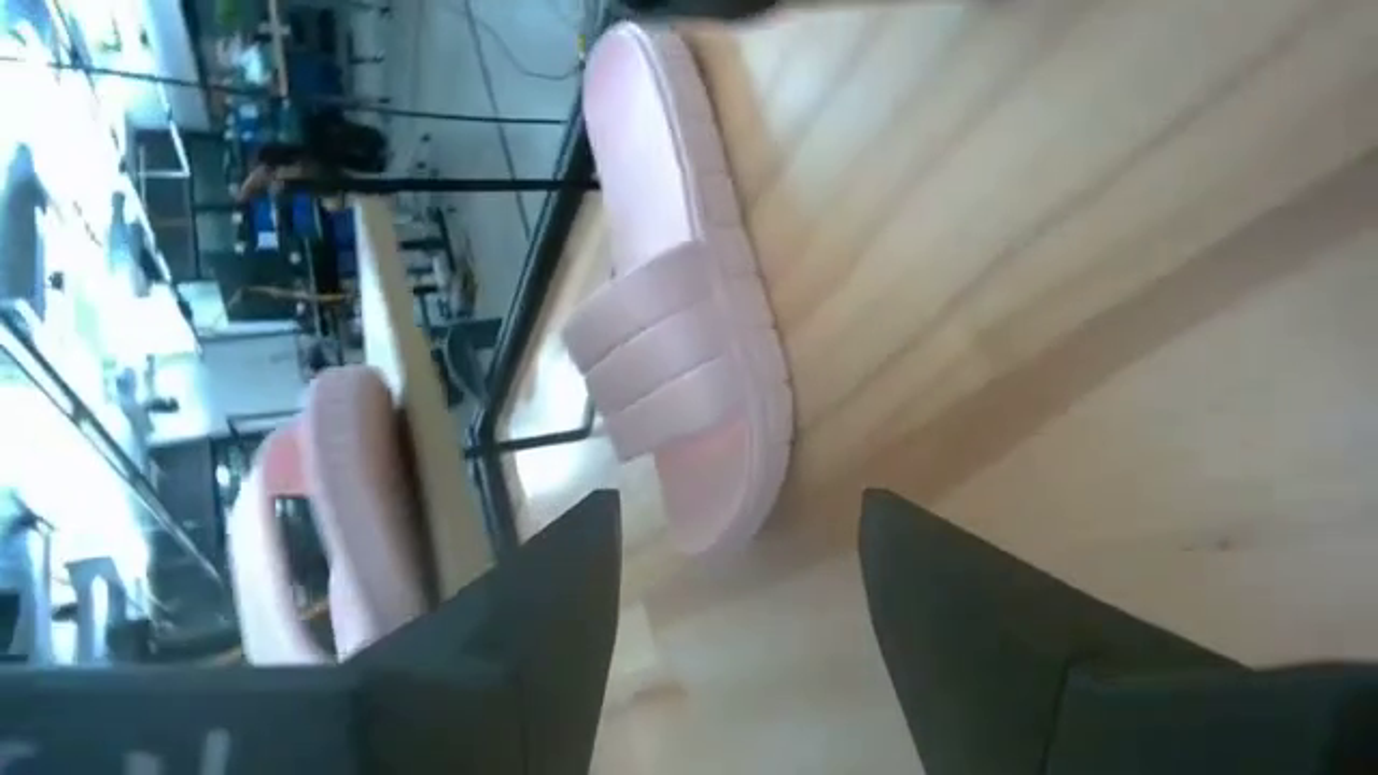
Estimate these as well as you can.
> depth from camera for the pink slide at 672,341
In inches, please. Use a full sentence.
The distance from the camera to the pink slide at 672,341 is 11.1 inches.
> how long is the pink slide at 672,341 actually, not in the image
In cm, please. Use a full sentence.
The length of the pink slide at 672,341 is about 25.0 centimetres.
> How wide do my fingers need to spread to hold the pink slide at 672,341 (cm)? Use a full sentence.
The estimated width of the pink slide at 672,341 is 7.9 centimetres.
